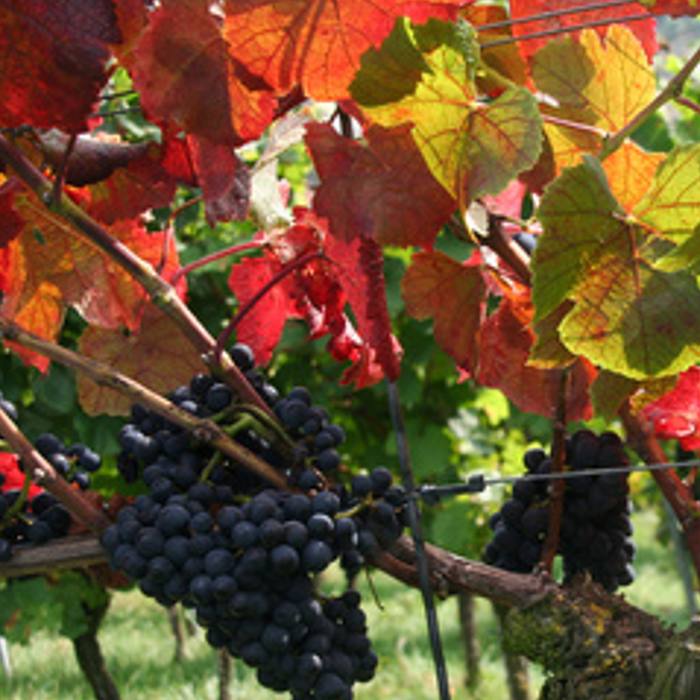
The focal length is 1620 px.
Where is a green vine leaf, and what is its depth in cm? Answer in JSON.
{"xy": [628, 270], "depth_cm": 66.6}
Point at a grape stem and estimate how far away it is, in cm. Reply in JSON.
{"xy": [89, 370], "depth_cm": 72.5}
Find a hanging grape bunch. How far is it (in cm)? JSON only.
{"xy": [259, 537], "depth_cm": 71.6}
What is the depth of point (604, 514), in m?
0.848
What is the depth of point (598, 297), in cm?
66.2
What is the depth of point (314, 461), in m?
0.768
